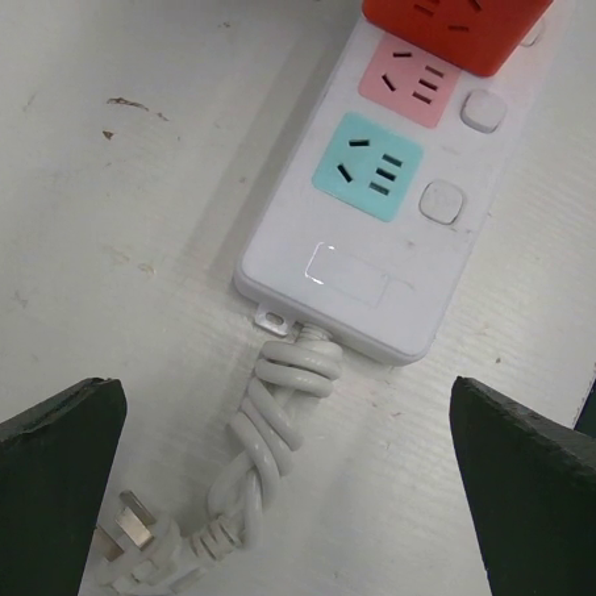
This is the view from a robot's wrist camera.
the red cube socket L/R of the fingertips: right
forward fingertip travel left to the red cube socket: 13 cm
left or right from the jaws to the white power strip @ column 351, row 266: right
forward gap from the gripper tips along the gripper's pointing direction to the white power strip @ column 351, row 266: 7 cm
